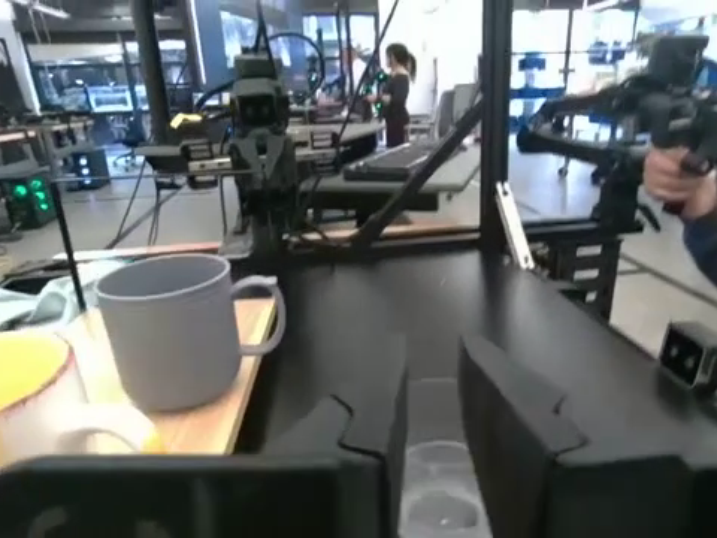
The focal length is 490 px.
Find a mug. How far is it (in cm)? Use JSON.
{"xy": [165, 296], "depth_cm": 30.1}
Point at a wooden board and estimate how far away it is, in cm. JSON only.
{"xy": [197, 431], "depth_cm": 31.9}
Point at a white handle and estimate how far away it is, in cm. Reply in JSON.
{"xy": [111, 419], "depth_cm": 20.0}
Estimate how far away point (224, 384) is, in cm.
35.4
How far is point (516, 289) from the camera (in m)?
0.624
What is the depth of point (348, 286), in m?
0.644
